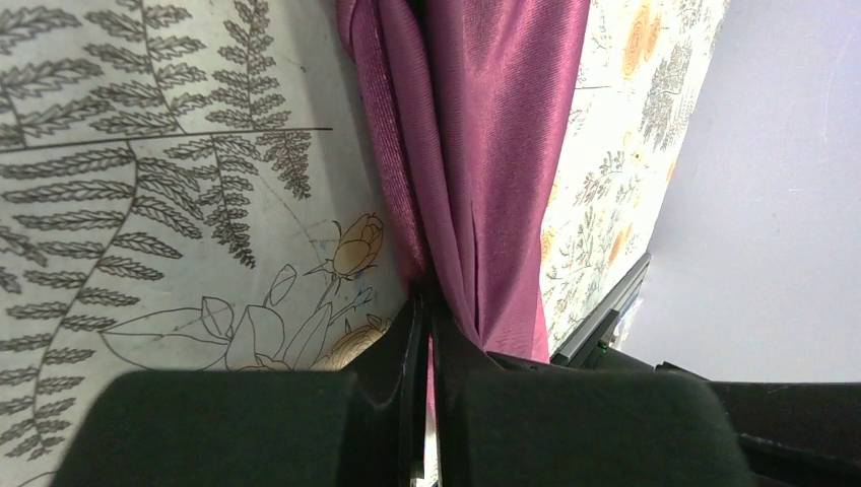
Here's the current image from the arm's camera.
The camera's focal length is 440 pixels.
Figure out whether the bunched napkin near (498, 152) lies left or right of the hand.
right

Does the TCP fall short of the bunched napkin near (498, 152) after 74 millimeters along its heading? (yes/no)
no

